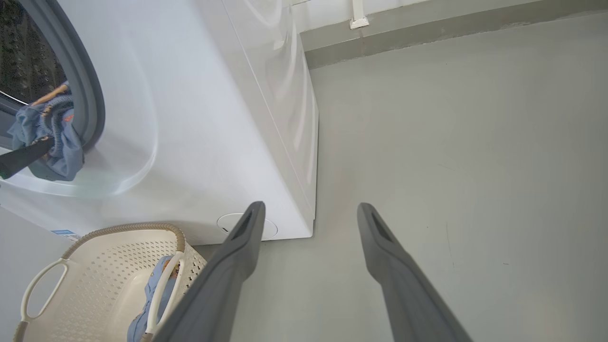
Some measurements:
**Is it pixel (518, 119) or the wall skirting located at (427, 33) that's closer to the camera?
[A] pixel (518, 119)
[B] the wall skirting located at (427, 33)**
[A]

**At what distance from the camera does pixel (121, 15) appear?
[A] 0.109 metres
[B] 0.163 metres**
[B]

**Need the farther of pixel (101, 259) and pixel (128, 87) from the camera.
[A] pixel (101, 259)
[B] pixel (128, 87)**
[A]

**Estimate the distance from the camera to pixel (329, 282).
[A] 0.038 metres
[B] 0.393 metres
[C] 0.181 metres
[D] 0.083 metres**
[B]

**0.59 metres: is pixel (197, 221) farther than that from the camera?
[A] No
[B] Yes**
[A]

**Depth reading at pixel (561, 228)?
[A] 0.343 metres
[B] 0.681 metres**
[A]

